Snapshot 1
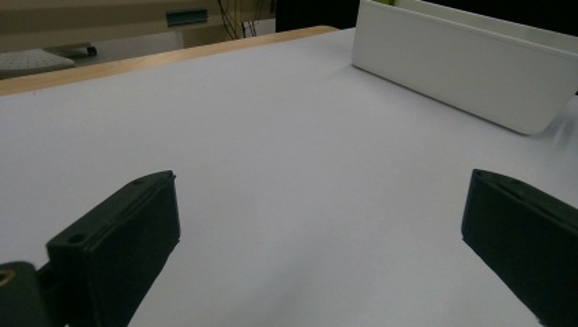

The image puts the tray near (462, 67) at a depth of 34.8 centimetres.
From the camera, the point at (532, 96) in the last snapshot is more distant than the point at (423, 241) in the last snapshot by 10.9 centimetres.
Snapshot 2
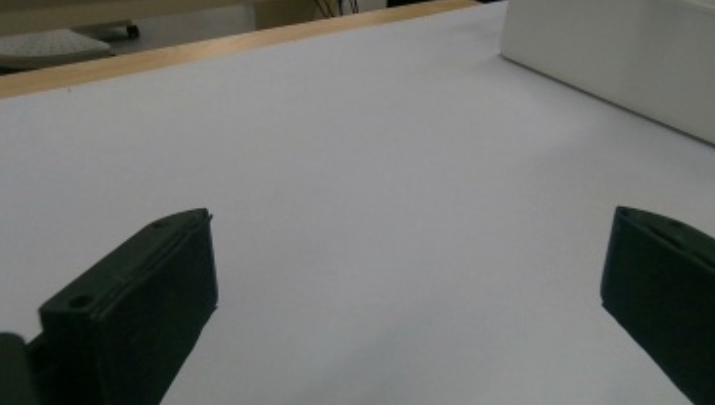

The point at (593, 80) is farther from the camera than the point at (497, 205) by 12.2 centimetres.
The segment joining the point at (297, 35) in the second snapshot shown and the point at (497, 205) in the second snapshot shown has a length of 35.4 centimetres.
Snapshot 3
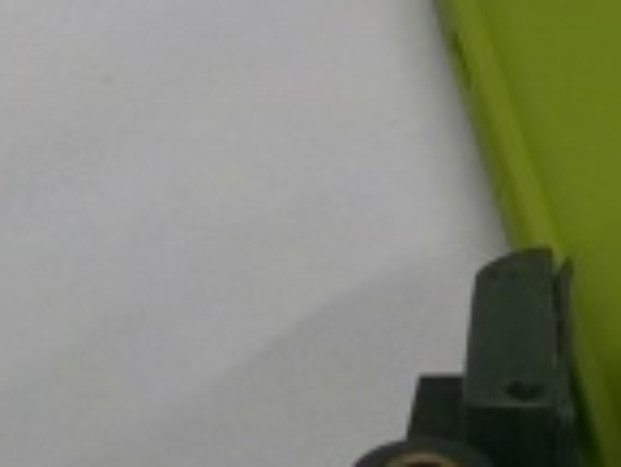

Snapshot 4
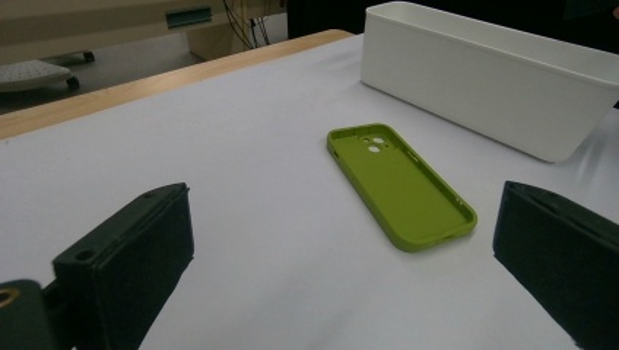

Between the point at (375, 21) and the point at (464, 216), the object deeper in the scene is the point at (375, 21).
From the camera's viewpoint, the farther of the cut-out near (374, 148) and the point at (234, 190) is the cut-out near (374, 148).
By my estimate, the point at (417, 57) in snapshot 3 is 13.9 centimetres from the camera.
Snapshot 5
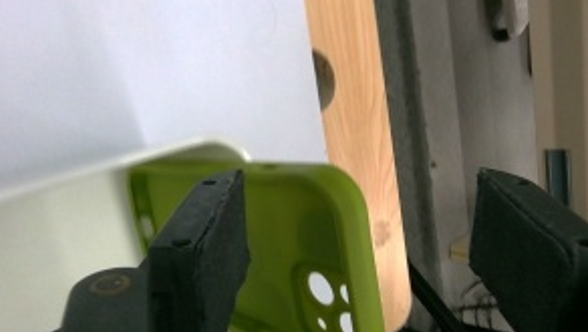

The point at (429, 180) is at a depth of 142.6 centimetres.
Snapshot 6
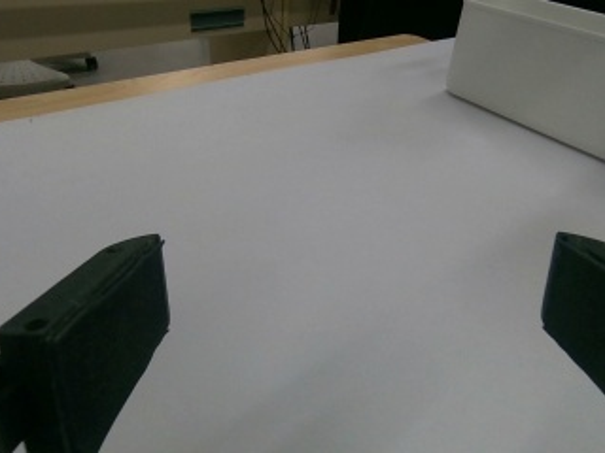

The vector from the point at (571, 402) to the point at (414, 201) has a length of 15.2 centimetres.
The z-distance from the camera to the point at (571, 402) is 17.8 centimetres.
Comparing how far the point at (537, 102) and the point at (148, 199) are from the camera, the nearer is the point at (148, 199).
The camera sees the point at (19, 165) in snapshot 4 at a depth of 27.5 centimetres.
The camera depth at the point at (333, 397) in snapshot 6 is 17.3 centimetres.
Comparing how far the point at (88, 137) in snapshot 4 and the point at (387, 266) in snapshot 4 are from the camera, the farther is the point at (88, 137) in snapshot 4.
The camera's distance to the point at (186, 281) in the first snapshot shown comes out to 16.6 centimetres.
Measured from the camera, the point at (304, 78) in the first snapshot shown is 40.5 centimetres away.
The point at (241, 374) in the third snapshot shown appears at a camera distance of 11.9 centimetres.
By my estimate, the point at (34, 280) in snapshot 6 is 21.0 centimetres from the camera.
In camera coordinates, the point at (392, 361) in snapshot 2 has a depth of 17.6 centimetres.
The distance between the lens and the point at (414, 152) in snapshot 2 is 29.7 centimetres.
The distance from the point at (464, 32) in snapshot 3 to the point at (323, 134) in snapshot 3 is 2.4 centimetres.
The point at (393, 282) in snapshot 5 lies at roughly 40.6 centimetres from the camera.
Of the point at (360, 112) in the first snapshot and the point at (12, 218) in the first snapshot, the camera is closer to the point at (12, 218) in the first snapshot.
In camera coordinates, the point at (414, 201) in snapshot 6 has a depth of 28.8 centimetres.
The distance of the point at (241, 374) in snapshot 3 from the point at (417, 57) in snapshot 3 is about 5.4 centimetres.
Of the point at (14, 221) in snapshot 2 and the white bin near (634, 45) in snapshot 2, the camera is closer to the point at (14, 221) in snapshot 2.
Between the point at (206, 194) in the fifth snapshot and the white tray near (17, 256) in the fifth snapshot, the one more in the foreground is the point at (206, 194) in the fifth snapshot.
